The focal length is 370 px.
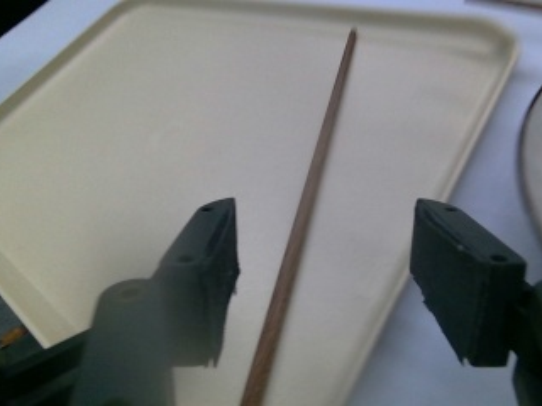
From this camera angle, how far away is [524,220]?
0.481 feet

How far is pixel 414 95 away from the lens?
199mm

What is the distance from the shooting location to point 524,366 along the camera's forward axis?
63 millimetres

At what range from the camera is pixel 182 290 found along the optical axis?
71 millimetres

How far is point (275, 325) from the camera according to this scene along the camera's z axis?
0.158 m

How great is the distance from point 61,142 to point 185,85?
110 millimetres

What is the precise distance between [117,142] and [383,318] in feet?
0.730

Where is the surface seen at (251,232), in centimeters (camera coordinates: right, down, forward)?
(-1.0, 1.5, 18.9)

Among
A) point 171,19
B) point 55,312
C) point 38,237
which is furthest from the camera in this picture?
point 171,19

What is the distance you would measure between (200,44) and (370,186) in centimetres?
20.7

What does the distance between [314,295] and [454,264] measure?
3.62 inches

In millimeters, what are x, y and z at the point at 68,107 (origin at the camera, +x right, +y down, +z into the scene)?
(-174, -83, 326)

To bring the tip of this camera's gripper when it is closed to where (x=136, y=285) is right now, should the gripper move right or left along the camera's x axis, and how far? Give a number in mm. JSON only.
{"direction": "left", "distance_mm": 42}

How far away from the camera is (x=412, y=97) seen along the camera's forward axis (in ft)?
0.651

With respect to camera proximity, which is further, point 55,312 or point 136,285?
point 55,312

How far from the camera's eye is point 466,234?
0.250 feet

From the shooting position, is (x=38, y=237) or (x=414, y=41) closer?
(x=414, y=41)

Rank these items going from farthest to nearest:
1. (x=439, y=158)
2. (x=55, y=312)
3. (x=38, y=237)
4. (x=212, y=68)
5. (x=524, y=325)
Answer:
(x=212, y=68) > (x=38, y=237) > (x=55, y=312) > (x=439, y=158) > (x=524, y=325)

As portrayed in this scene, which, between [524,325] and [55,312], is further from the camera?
[55,312]

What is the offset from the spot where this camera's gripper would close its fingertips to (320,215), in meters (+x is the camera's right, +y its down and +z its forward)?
(0.009, 0.000, 0.068)

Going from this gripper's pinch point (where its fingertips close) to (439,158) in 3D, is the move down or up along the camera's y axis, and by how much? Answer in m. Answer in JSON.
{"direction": "up", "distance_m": 0.028}

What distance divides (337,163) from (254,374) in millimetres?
109

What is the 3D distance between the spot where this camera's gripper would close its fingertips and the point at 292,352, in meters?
0.067

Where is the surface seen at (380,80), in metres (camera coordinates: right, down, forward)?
(0.065, -0.073, 0.214)

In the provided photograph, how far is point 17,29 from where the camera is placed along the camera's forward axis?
487mm

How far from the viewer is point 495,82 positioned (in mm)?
183

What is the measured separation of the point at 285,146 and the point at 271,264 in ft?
0.240
